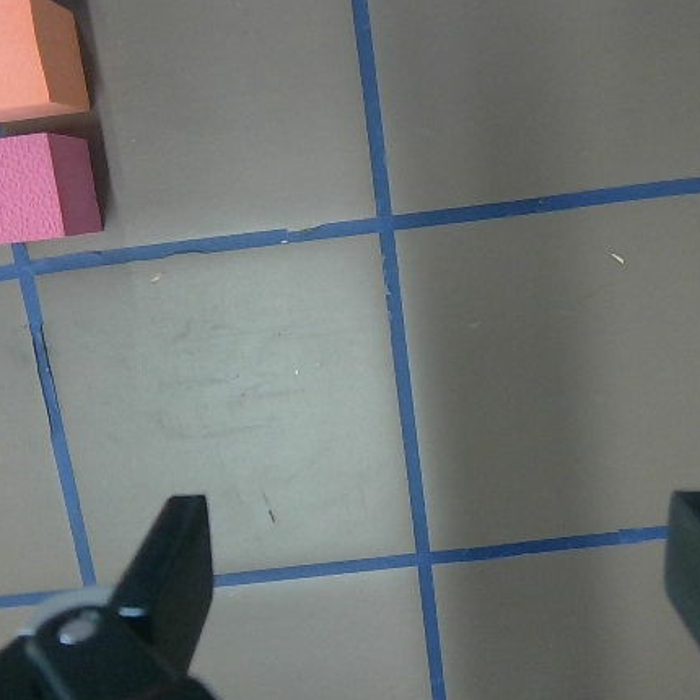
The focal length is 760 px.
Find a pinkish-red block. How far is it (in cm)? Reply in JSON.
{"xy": [23, 189], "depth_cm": 43.1}
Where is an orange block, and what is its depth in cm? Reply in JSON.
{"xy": [5, 48], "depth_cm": 41.9}
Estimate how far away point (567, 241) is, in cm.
49.1
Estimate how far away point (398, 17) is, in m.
0.465
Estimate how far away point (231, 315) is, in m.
0.503
